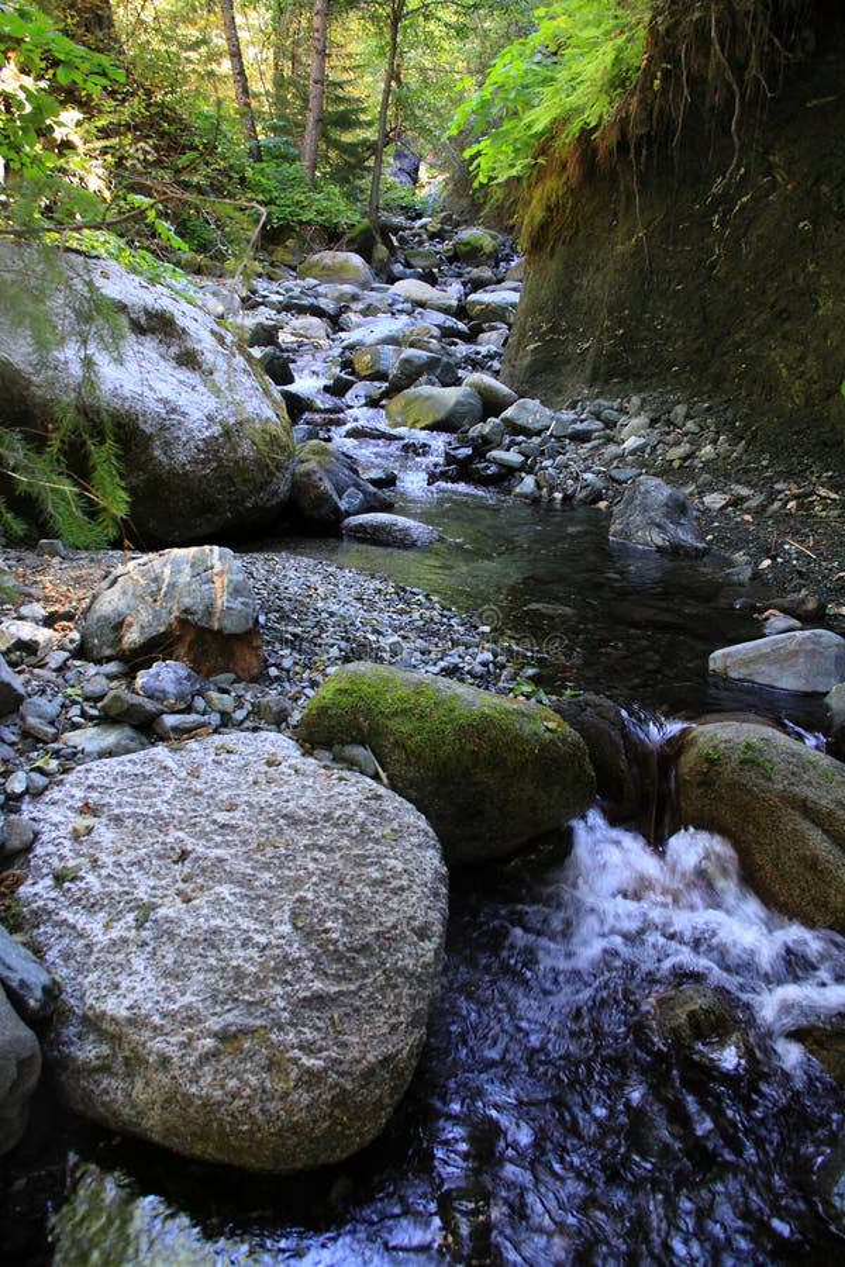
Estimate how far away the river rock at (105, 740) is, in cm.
288.7
